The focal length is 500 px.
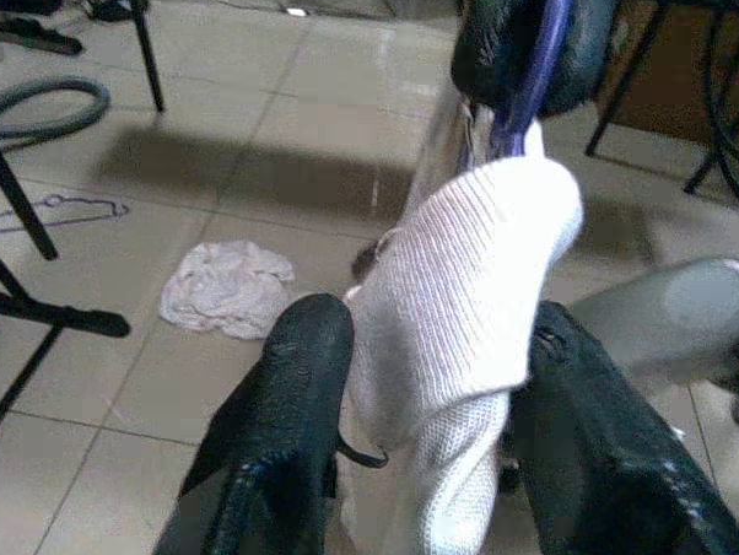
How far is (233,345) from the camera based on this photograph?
3.085ft

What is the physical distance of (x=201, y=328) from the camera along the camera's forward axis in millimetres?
949

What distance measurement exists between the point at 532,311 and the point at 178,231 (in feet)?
3.66

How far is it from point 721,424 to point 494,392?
43.66 inches

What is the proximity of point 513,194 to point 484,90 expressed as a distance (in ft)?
0.11

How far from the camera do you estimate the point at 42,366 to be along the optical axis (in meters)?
0.90

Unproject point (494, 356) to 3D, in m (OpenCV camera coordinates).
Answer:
(0.018, 0.011, 0.071)

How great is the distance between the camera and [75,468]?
0.81 meters

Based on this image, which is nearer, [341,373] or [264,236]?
[341,373]

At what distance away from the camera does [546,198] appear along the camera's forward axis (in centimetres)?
7.6

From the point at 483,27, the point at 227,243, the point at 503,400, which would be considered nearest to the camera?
the point at 503,400

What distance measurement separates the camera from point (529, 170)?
0.08 m

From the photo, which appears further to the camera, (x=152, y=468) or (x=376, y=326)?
(x=152, y=468)

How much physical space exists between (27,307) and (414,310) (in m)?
1.05

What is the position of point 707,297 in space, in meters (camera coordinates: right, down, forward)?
(0.203, 0.012, 0.293)

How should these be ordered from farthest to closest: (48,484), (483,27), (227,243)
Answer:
(227,243), (48,484), (483,27)

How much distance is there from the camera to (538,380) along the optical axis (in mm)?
71

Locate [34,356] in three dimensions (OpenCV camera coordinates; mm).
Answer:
(-601, 143, 906)

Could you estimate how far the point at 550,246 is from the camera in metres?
0.08

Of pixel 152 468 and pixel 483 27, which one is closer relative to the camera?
pixel 483 27

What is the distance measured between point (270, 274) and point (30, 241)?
0.51 metres

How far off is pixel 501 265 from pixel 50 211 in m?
1.25

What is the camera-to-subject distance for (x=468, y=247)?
0.248 ft
